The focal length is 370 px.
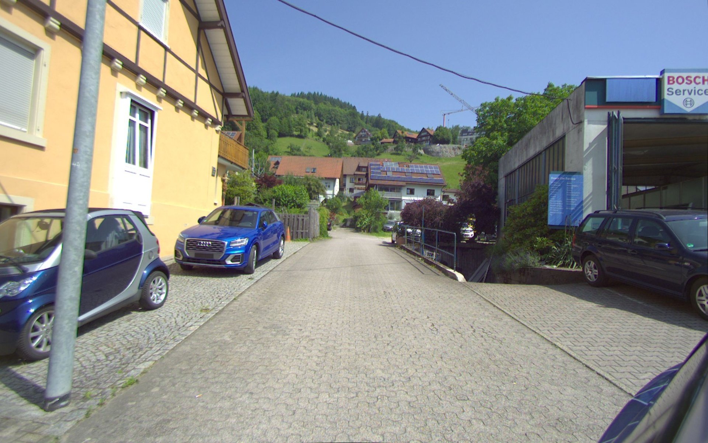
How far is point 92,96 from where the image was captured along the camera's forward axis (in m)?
3.04

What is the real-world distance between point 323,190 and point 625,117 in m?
57.5

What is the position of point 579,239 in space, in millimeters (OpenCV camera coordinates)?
(5017, 453, 7996)

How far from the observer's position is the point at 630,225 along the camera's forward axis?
670cm

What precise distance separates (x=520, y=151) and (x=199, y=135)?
1348cm

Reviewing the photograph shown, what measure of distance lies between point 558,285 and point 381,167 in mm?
67767

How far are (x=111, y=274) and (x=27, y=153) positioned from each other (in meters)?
3.30

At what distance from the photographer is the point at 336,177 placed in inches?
2946

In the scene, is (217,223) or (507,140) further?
(507,140)

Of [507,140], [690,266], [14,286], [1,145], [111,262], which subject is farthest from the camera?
[507,140]

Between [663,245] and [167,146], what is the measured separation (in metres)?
11.1

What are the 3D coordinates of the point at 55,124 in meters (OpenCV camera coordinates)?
(-5.51, -1.67, 6.87)

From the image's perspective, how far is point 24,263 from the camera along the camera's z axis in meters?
3.81

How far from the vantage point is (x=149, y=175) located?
9.23 m

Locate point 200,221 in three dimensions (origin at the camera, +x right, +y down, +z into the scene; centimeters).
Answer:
(-386, 10, 946)

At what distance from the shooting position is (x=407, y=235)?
20.9m

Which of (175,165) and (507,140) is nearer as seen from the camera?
(175,165)

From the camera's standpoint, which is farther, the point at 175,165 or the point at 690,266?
the point at 175,165

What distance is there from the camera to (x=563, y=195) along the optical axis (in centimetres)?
1036

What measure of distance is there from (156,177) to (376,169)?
64.9m

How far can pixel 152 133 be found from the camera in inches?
366

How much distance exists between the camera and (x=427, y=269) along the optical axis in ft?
32.8

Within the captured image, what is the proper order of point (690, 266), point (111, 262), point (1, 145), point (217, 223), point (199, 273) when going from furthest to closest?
point (217, 223), point (199, 273), point (1, 145), point (690, 266), point (111, 262)
